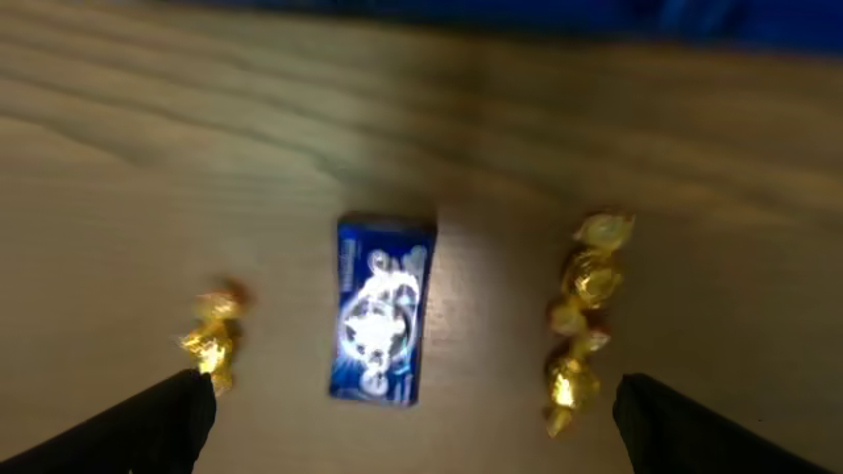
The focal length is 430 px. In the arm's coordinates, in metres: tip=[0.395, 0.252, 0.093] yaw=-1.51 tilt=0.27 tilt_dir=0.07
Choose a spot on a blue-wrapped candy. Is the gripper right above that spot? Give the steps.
Blue-wrapped candy: at (382, 327)
Spot straight below the gripper: (423, 276)
Gap right in the picture ≈ -0.016 m
Gap up in the picture ≈ -0.021 m
Picture right, in the arm's axes = (cos(yaw), sin(yaw)) = (cos(-1.51), sin(-1.51)) = (0.061, -0.998)
Picture up, in the arm's axes = (-sin(yaw), cos(yaw)) = (0.998, 0.061)
Move = gap right × picture right + gap up × picture up = -0.016 × (0.061, -0.998) + (-0.021) × (0.998, 0.061) = (-0.022, 0.015) m
Goal = tip + move = (0.395, 0.252) + (-0.022, 0.015) = (0.373, 0.267) m
Distance to move = √((-0.022)² + 0.015²) = 0.027 m
Lined up (within 0.02 m)? 0.027 ≥ 0.02, so no
